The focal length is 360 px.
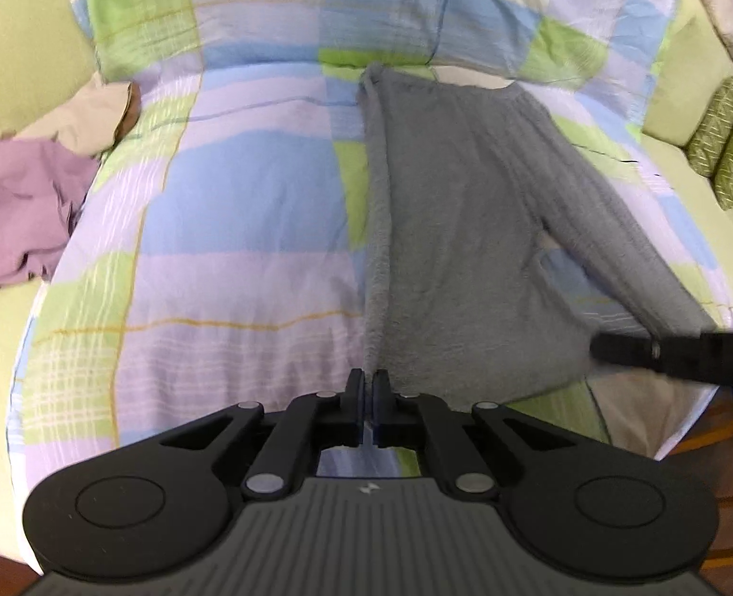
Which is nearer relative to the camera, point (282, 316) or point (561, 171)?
point (282, 316)

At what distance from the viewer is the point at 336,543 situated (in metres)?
0.043

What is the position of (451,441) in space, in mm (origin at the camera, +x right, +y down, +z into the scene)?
(20, 34, 77)

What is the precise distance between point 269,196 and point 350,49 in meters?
0.305

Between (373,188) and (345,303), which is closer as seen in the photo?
(345,303)

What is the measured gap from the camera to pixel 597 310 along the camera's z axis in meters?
0.270

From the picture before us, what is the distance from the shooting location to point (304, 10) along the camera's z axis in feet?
1.119

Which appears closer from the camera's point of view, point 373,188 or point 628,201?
point 373,188

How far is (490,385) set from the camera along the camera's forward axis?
21.6 cm

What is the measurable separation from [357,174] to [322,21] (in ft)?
0.877

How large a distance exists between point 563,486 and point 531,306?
8.78 inches

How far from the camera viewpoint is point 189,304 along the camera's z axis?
208mm

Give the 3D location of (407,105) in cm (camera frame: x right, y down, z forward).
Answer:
(4.8, -23.0, 37.9)

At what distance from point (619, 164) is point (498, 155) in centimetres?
27.8

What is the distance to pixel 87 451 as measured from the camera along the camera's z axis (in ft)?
0.452

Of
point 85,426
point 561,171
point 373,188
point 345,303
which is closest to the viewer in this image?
point 85,426

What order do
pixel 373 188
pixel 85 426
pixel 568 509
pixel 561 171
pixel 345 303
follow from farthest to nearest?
pixel 561 171, pixel 373 188, pixel 345 303, pixel 85 426, pixel 568 509

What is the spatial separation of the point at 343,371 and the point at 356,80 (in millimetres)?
388

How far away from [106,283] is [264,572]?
0.245m

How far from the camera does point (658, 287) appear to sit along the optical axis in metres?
0.303

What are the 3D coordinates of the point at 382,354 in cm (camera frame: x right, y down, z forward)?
(1.0, 3.5, 21.8)

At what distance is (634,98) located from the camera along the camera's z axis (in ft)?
1.672

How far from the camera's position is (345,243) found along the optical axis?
261mm
